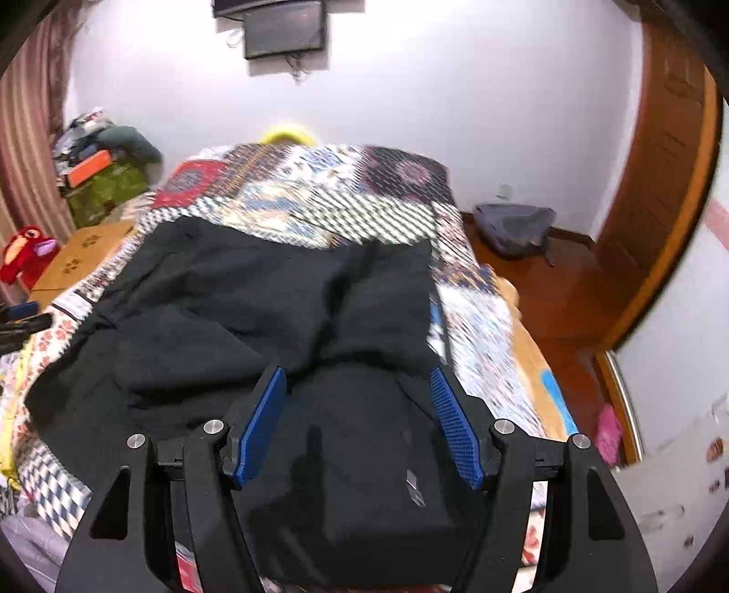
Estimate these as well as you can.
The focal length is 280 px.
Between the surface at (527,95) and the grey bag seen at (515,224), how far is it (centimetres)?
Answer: 72.2
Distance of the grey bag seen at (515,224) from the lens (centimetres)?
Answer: 119.2
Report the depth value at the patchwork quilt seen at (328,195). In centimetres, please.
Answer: 59.1
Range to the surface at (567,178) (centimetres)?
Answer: 121.8
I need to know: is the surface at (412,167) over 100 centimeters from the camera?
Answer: No
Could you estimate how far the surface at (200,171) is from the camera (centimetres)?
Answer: 59.6
